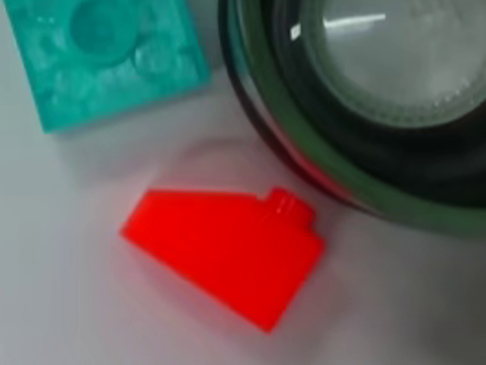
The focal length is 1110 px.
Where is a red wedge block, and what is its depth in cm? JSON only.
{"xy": [230, 250], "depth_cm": 20.4}
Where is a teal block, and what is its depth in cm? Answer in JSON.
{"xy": [101, 24], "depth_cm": 20.9}
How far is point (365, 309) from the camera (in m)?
0.21
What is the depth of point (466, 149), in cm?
20.5
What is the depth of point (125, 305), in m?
0.21
